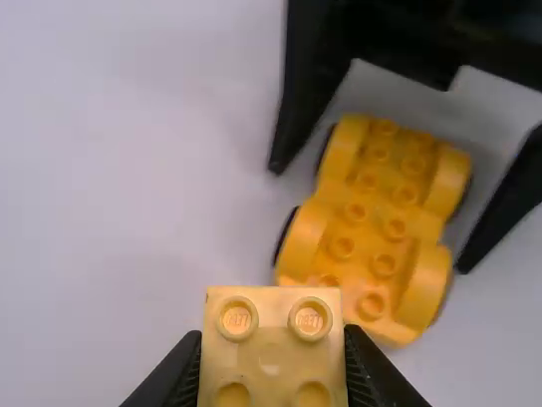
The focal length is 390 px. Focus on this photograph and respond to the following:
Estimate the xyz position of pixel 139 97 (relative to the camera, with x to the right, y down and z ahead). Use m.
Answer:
(-0.070, -0.056, 0.207)

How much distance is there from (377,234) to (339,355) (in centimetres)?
6.8

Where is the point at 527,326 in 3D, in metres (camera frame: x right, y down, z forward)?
(0.100, 0.048, 0.149)

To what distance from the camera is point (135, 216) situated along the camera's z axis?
169 millimetres

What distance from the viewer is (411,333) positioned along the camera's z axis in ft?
0.420

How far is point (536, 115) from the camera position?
211mm

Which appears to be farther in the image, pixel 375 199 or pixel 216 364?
pixel 375 199

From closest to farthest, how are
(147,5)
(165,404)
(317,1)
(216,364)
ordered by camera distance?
(165,404)
(216,364)
(317,1)
(147,5)

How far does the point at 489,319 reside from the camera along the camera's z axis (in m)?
0.150

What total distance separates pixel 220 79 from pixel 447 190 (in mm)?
133

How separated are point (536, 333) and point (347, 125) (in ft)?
0.364

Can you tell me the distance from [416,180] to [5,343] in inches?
6.62

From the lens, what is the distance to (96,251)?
0.524ft

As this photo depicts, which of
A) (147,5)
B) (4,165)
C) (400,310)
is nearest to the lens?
(400,310)

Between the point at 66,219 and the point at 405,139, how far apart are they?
151 mm

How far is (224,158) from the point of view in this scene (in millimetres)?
188

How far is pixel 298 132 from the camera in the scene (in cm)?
16.9

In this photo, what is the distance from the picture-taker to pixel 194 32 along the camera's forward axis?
23.8cm

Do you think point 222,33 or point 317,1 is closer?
point 317,1

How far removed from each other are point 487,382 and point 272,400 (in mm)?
99

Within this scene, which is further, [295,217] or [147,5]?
[147,5]

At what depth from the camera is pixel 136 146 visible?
0.190 metres

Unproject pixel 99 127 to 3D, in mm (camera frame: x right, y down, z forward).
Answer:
(-86, -38, 195)
